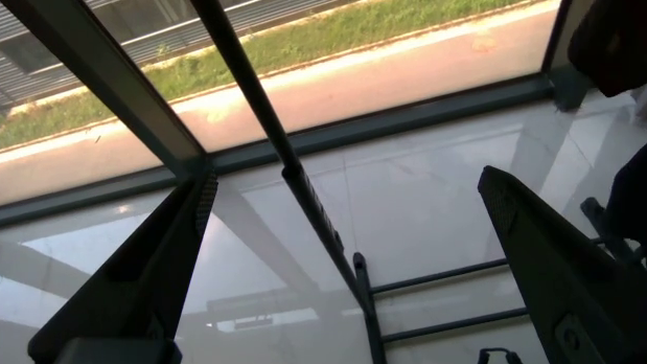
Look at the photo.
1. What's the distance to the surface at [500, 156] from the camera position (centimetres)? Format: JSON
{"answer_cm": 104.1}
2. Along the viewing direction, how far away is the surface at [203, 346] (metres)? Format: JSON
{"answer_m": 0.899}
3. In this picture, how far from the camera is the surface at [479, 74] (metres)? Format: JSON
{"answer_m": 1.185}
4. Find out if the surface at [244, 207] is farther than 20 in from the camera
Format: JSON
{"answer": true}
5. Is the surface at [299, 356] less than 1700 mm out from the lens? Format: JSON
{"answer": true}
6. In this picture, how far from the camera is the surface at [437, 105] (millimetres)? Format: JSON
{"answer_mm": 1184}
